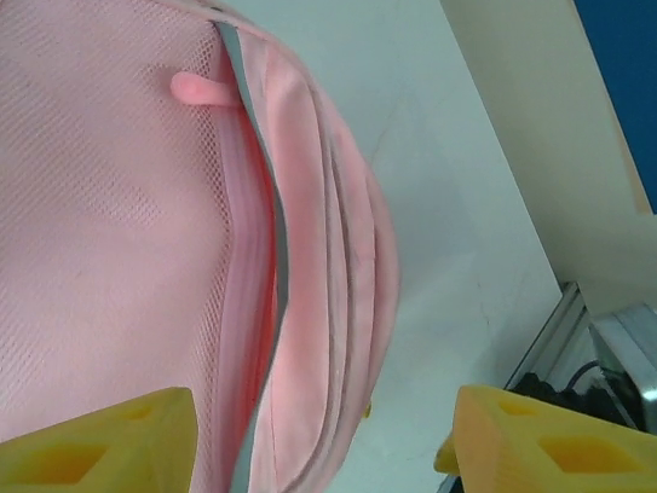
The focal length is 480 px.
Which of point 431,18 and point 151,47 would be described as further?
point 431,18

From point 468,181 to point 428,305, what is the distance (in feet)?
0.595

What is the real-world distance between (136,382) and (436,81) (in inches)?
19.91

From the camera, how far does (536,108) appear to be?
64.8 centimetres

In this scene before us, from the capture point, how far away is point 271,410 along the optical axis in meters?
0.206

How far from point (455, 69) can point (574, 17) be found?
0.498ft

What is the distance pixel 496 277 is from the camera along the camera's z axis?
572mm

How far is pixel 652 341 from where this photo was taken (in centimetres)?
18.8

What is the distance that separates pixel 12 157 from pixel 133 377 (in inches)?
3.57

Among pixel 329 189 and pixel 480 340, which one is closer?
pixel 329 189

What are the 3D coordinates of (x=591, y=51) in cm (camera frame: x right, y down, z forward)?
(32.4, -24.2, 58.4)

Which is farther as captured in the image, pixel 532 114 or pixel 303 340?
pixel 532 114

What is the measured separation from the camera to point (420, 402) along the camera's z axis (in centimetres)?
43.9

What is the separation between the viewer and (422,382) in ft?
1.466

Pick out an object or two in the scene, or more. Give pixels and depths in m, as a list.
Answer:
- bag [87,210]: 0.176 m

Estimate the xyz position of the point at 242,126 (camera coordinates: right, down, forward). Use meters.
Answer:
(-0.039, -0.055, 0.215)

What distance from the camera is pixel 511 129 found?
679 mm

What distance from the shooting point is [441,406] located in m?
0.457
